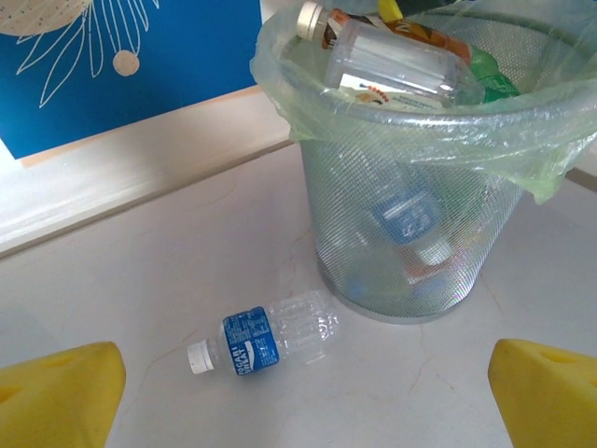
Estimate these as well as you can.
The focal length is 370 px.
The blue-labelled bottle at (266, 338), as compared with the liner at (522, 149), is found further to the left in the image.
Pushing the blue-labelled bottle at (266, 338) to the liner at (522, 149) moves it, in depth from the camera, closer
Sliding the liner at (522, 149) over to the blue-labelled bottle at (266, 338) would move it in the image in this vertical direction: down.
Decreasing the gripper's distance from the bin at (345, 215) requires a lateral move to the right.
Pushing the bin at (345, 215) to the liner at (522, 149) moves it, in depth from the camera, closer
